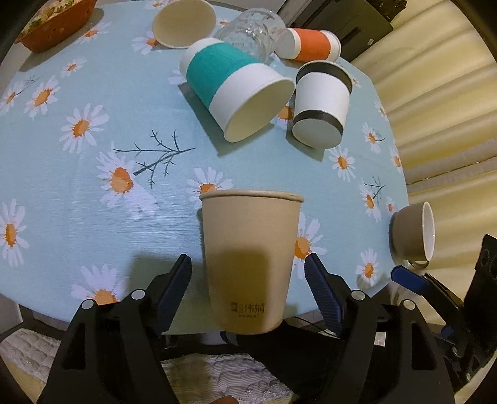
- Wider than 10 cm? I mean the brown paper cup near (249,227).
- Nope.
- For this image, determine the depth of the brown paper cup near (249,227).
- 9.7 cm.
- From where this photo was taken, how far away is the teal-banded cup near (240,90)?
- 11.2 cm.
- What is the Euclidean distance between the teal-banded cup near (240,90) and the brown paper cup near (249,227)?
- 9.1 cm.
